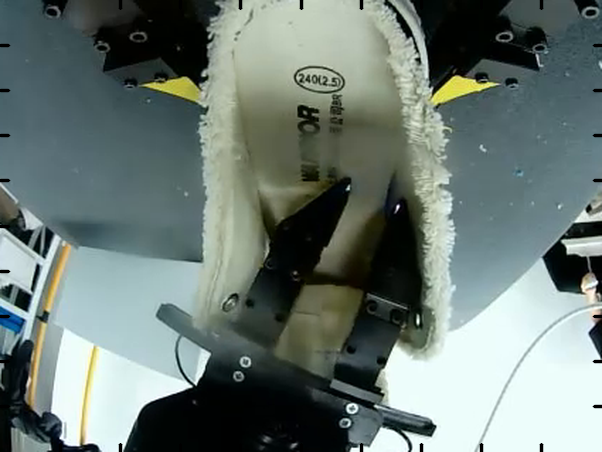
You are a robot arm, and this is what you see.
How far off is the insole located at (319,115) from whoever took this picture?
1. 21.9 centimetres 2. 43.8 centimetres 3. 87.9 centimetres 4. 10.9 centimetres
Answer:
4
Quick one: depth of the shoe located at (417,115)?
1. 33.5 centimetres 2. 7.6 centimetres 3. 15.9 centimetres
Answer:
2
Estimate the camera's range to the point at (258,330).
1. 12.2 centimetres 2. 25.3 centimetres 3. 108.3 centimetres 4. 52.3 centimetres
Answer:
1
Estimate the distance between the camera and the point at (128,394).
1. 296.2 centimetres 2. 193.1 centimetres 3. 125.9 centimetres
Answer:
3
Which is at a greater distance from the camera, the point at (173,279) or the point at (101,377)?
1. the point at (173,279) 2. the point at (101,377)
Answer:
2
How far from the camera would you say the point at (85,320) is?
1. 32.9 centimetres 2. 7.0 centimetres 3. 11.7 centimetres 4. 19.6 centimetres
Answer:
1
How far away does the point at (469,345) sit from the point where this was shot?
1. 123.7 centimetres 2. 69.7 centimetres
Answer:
1
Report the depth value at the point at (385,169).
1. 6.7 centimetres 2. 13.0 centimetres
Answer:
2
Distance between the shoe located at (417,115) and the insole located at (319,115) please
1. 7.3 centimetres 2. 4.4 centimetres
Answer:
2
